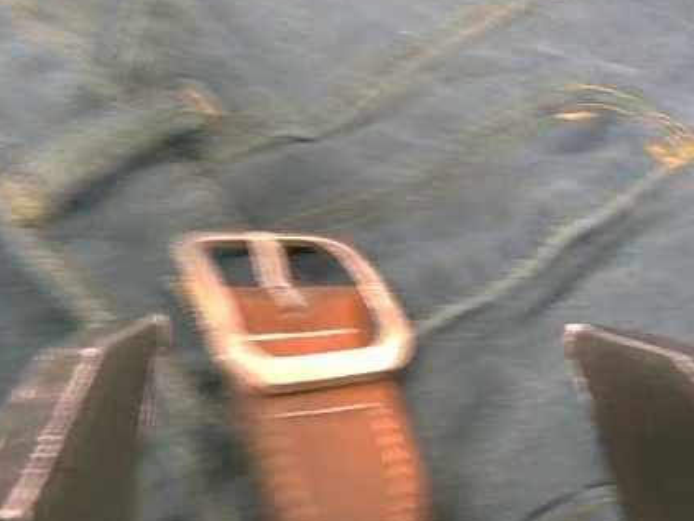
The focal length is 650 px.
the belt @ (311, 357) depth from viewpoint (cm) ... 13.4
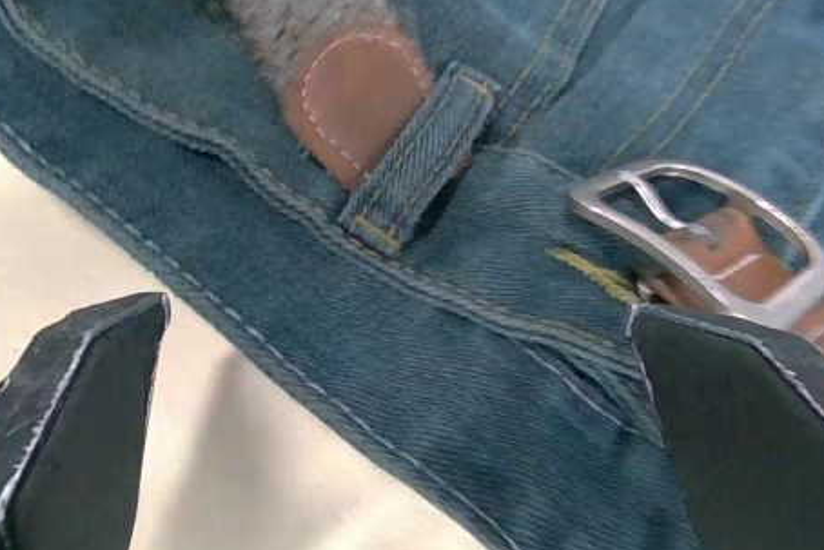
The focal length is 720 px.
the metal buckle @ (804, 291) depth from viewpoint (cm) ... 11.7
